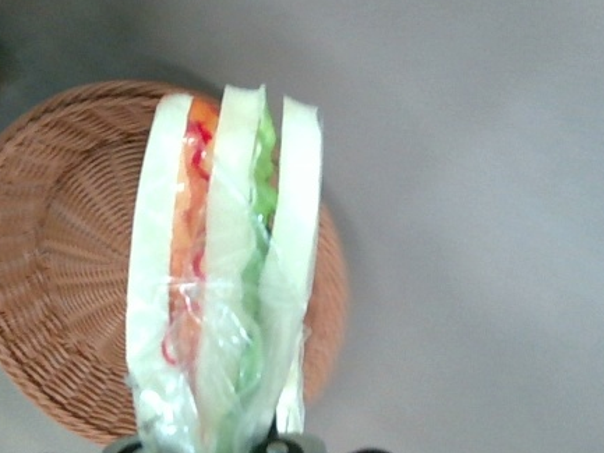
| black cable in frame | N |
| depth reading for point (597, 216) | 0.38 m |
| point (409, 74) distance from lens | 0.38 m |
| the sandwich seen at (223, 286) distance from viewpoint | 0.14 m |
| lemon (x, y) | not in view |
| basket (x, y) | (55, 259) |
